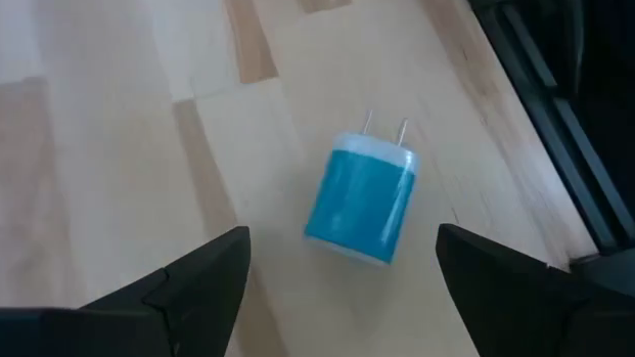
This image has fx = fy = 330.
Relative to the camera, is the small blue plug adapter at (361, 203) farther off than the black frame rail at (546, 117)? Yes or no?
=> no
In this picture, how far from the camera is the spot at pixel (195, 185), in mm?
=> 123 millimetres.
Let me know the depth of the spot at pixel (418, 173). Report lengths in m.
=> It's about 0.134 metres away.
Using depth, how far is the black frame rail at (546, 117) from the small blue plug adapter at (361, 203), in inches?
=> Looks like 4.2 inches.
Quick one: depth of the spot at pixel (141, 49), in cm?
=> 13.5 centimetres from the camera.
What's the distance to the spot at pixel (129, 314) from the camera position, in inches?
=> Roughly 1.9 inches from the viewpoint.
